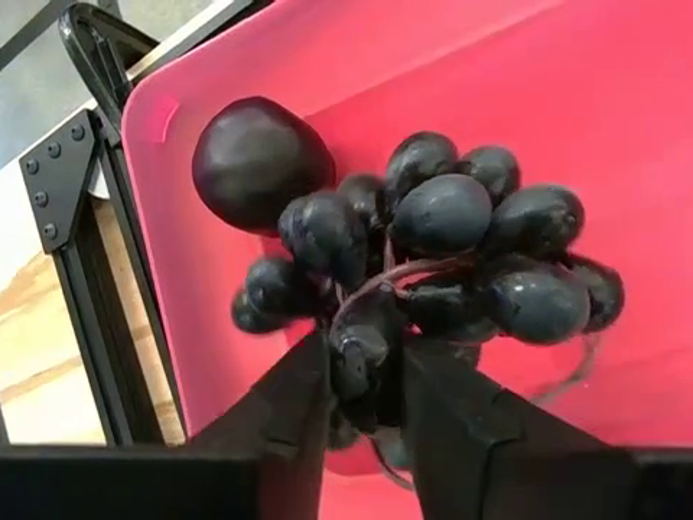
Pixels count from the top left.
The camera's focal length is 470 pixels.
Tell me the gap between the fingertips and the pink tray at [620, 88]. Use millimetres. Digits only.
140

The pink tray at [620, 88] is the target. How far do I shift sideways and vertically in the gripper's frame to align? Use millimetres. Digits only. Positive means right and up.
97, 58

